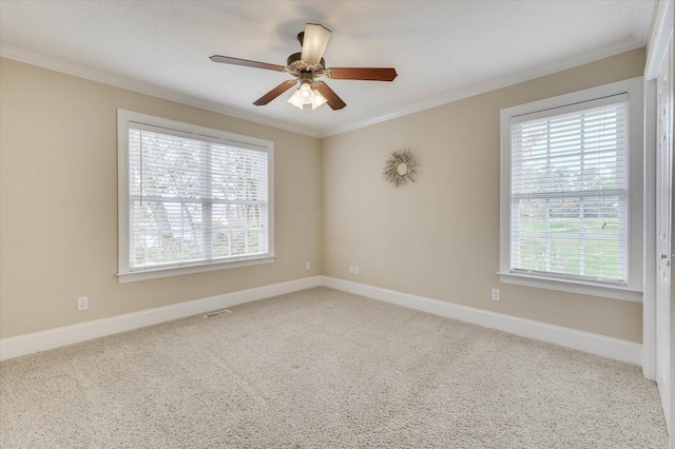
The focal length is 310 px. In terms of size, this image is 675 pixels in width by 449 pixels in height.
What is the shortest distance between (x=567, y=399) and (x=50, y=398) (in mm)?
3405

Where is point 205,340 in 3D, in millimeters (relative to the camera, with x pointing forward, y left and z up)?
(2941, 1272, -1120)

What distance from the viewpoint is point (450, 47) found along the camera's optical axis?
255 centimetres

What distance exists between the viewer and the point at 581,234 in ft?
8.91

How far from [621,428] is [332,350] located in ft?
6.35

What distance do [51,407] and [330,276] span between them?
3.58 meters

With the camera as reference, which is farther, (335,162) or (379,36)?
(335,162)

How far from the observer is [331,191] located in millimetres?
5051

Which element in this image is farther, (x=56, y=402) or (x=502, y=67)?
(x=502, y=67)

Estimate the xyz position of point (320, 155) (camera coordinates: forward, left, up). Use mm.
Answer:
(5172, 294, 1168)

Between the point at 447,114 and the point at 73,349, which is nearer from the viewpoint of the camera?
the point at 73,349

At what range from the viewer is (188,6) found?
2.05 meters

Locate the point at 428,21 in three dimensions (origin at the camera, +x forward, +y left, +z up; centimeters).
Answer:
(221, -66, 147)

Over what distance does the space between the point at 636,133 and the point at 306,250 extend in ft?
13.2

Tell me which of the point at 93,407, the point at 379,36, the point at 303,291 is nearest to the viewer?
the point at 93,407

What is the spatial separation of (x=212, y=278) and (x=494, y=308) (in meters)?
3.33

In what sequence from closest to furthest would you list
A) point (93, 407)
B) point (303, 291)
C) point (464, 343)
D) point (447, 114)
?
point (93, 407)
point (464, 343)
point (447, 114)
point (303, 291)

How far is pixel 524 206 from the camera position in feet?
9.97

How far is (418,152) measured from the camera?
12.8 feet

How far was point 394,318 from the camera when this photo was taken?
3.56 m

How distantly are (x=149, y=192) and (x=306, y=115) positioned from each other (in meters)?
2.19

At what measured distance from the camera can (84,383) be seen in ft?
7.22

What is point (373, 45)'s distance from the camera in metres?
2.51
